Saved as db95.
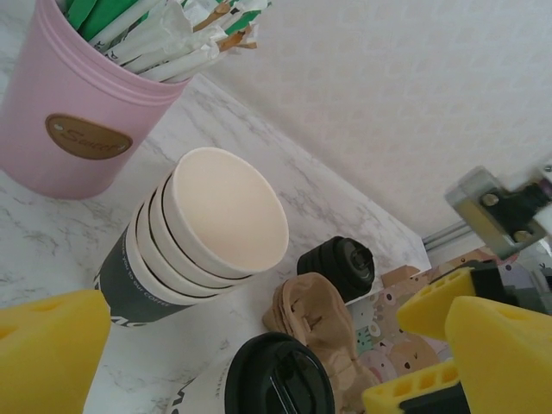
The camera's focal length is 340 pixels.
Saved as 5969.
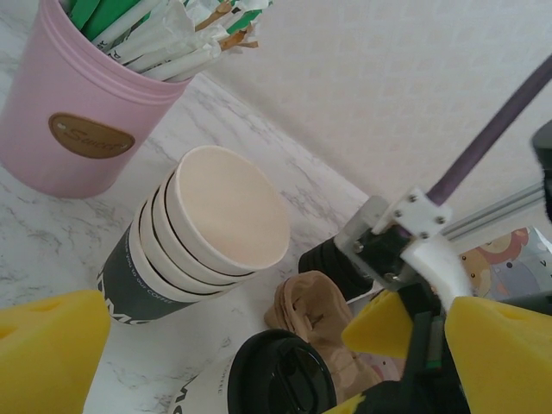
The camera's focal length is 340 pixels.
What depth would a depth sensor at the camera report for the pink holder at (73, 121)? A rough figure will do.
approx. 0.23 metres
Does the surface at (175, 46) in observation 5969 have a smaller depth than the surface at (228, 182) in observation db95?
yep
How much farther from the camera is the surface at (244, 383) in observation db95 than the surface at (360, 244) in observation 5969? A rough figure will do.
0.05 metres
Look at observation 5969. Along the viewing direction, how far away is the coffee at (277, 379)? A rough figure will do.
approx. 0.21 metres
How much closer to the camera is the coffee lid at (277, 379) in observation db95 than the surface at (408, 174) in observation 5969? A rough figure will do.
0.59 metres
